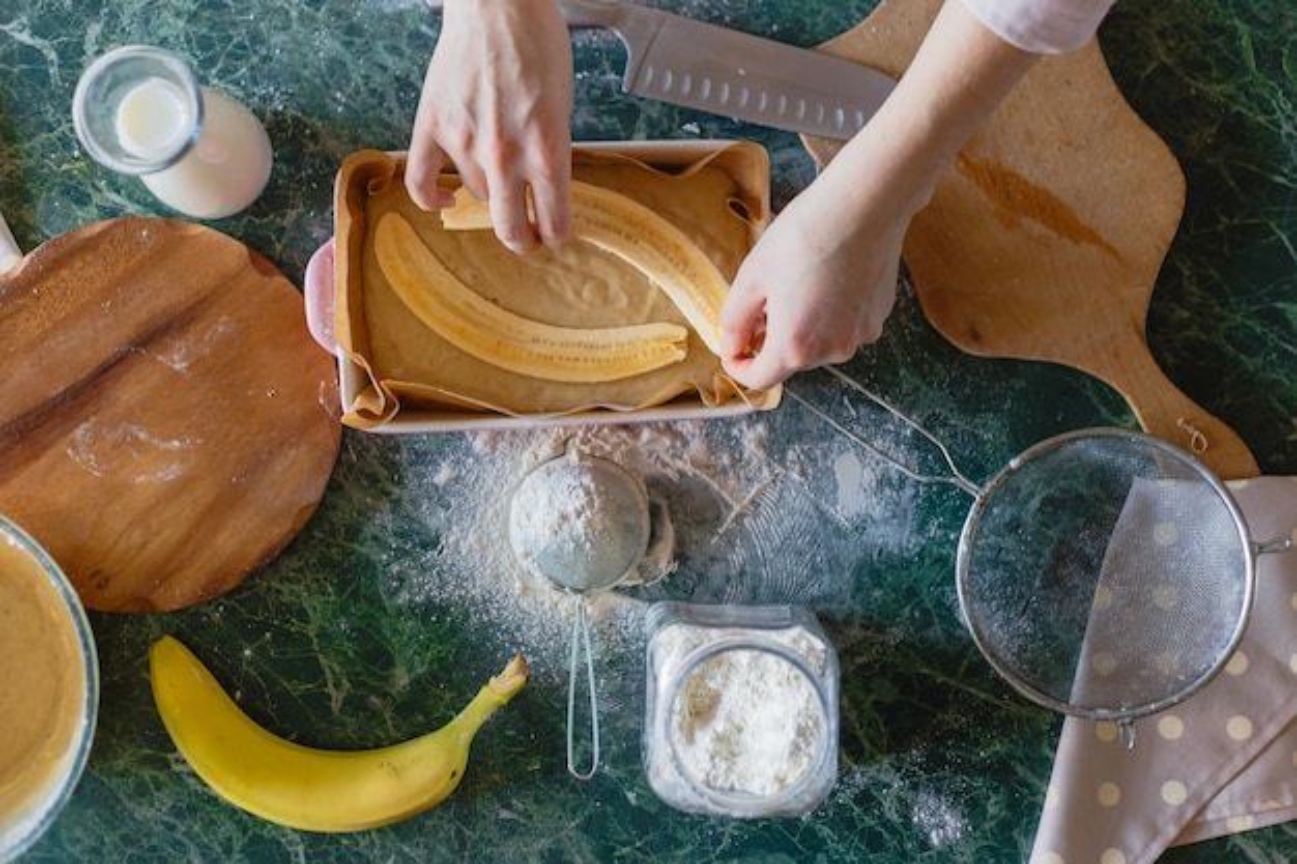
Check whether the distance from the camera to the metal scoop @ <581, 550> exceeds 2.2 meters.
No.
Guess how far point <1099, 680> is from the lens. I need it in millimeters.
1037 millimeters, roughly.
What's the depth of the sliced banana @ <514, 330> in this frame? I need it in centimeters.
Looks like 100.6 centimeters.
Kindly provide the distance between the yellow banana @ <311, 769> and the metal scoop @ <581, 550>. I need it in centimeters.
Somewhere around 18.5 centimeters.
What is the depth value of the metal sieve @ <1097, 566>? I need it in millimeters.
Around 1042 millimeters.
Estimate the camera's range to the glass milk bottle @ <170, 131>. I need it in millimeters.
The depth is 986 millimeters.
